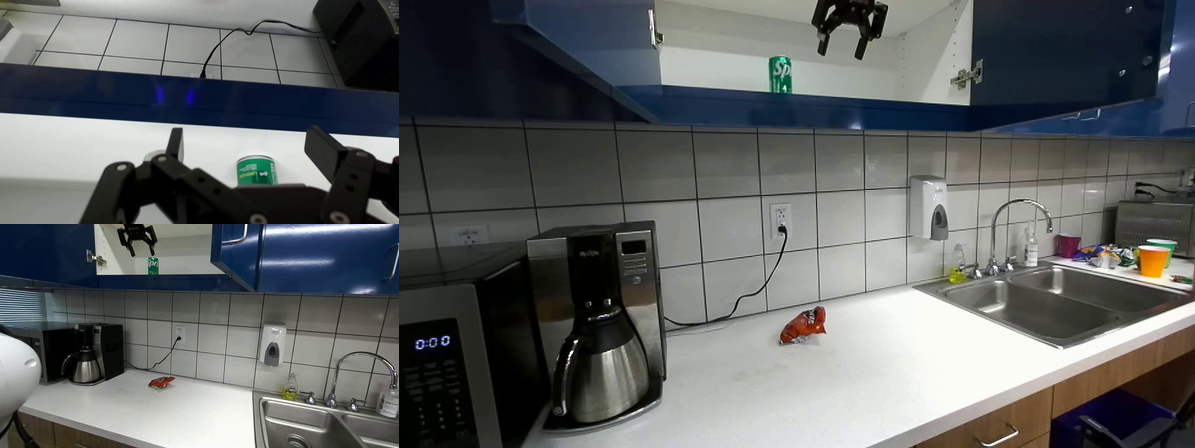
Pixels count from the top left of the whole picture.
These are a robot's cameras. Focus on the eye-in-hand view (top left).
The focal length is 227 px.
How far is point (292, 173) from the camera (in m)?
0.38
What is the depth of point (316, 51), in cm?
89.0
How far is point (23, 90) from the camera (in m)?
0.27
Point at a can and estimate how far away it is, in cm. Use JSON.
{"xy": [256, 171], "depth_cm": 32.4}
